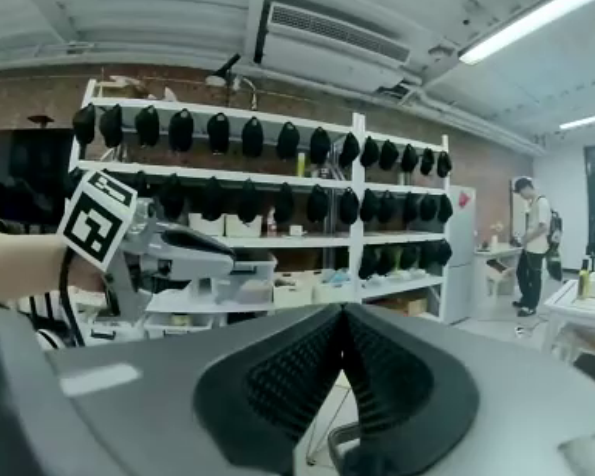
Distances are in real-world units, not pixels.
Say how far the spot at (424, 54) is from the spot at (337, 25).
=> Approx. 1.1 metres.
Is the camera closer to the spot at (337, 25) than to the spot at (532, 226)? Answer yes or no.
=> Yes.
distance from camera to the spot at (419, 192)?
=> Approx. 1.8 metres.
depth from camera for the spot at (274, 85)
=> Approx. 2.0 metres.
Looking at this photo, is the spot at (427, 22) or the spot at (424, 54) farther from where the picture was taken?
=> The spot at (424, 54).
Give me the depth of the spot at (397, 153).
=> Approx. 1.6 metres.
